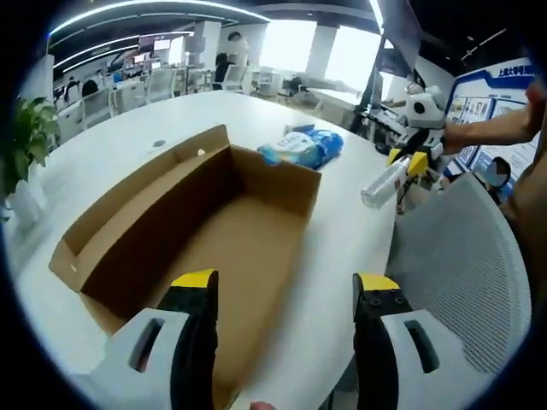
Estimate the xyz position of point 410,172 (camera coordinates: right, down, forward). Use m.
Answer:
(0.184, -0.037, 0.208)

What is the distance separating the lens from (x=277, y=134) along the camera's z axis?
556 mm

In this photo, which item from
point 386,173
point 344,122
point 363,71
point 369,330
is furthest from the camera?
point 363,71

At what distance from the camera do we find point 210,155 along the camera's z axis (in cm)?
23.7

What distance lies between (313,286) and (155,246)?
8.05 inches

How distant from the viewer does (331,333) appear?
0.168 m

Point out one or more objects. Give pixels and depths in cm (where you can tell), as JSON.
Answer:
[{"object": "brown shoe box", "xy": [256, 248], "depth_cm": 24.1}, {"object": "white table", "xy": [128, 128]}]

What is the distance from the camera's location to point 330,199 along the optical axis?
35.9 cm

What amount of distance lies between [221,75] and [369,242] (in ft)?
10.457

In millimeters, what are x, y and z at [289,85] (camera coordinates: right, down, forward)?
(218, -2978, 4136)

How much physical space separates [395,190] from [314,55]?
5.271 m

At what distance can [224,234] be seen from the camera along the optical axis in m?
0.246

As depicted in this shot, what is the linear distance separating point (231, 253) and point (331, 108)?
272.5cm

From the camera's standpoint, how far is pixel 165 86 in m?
1.767

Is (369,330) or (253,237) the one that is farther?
(253,237)

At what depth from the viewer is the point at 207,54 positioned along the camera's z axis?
10.715 feet

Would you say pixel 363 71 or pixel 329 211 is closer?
pixel 329 211

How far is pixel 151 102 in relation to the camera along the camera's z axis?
5.552 feet
